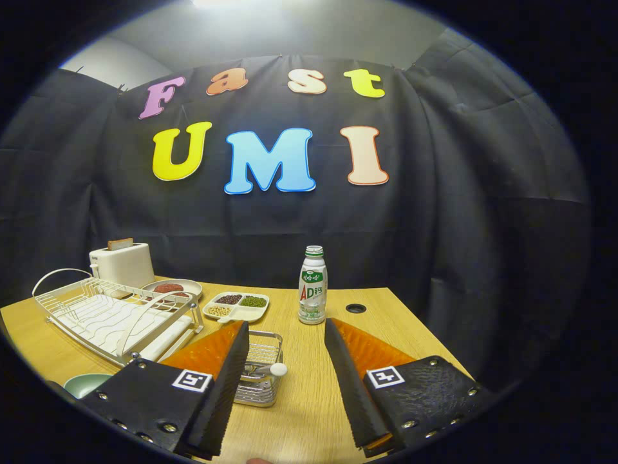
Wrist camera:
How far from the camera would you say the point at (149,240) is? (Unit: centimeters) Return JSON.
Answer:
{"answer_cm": 72.9}
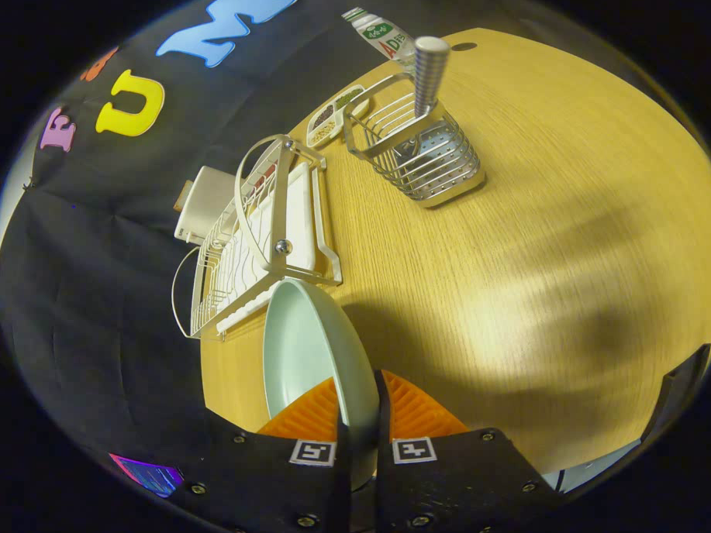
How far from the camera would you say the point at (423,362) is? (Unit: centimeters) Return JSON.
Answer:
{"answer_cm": 18.2}
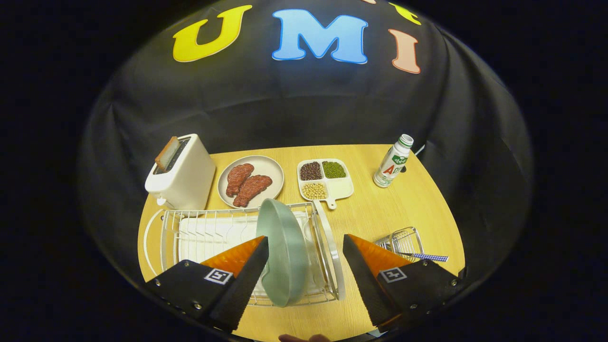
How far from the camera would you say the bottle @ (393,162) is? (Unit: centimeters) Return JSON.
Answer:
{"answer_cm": 37.2}
